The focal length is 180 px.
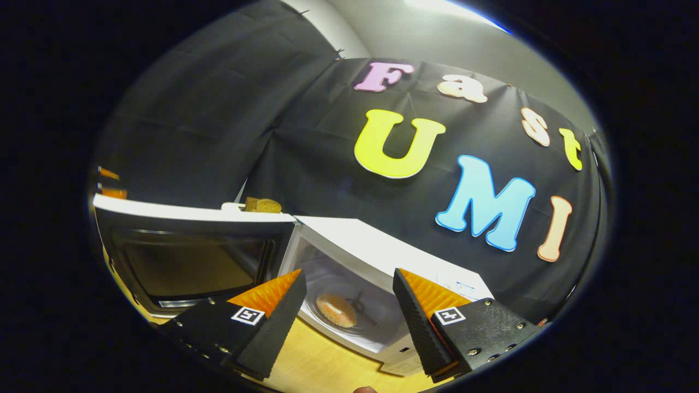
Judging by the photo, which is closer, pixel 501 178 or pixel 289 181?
pixel 501 178

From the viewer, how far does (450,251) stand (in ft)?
1.62

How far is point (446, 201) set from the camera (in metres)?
0.53

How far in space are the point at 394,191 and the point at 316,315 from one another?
1.636ft

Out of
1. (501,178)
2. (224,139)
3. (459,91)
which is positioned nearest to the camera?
(501,178)

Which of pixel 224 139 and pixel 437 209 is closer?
pixel 437 209

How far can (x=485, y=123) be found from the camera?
49.2cm

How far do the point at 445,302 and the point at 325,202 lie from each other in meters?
0.65

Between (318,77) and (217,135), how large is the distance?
774mm

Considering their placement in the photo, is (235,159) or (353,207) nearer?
(353,207)

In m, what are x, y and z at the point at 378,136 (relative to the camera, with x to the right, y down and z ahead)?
(0.113, -0.290, 0.653)

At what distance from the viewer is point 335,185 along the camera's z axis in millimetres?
704

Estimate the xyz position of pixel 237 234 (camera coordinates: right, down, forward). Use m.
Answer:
(-0.151, 0.052, 0.197)

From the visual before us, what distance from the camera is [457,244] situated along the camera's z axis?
1.604 ft

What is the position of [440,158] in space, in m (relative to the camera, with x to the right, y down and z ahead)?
(0.325, -0.173, 0.560)

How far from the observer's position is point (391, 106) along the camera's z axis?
673 mm

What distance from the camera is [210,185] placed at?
804 millimetres

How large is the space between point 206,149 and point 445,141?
50.35 inches

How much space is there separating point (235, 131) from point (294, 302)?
1085 mm

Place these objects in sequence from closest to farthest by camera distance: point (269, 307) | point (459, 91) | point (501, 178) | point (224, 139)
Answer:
point (269, 307), point (501, 178), point (459, 91), point (224, 139)

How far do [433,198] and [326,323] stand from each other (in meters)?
0.52

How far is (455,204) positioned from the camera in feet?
1.69

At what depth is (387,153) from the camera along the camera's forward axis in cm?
64.3
